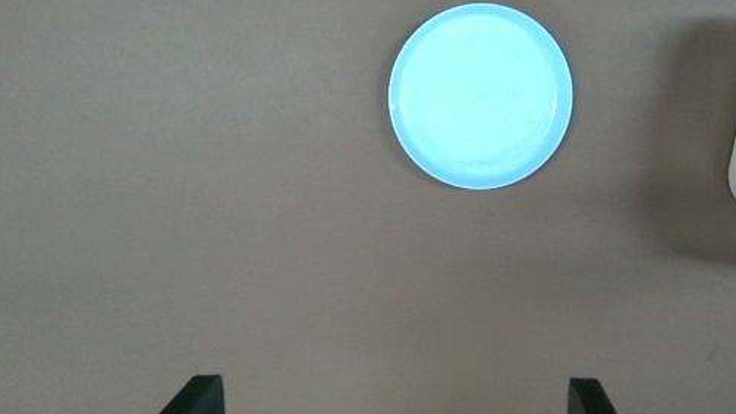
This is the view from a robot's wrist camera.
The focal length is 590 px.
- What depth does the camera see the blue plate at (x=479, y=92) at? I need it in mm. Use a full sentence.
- From the viewpoint of this photo, the blue plate at (x=479, y=92) is 602 millimeters away.
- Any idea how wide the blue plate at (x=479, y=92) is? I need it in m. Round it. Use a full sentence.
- The blue plate at (x=479, y=92) is roughly 0.19 meters across.
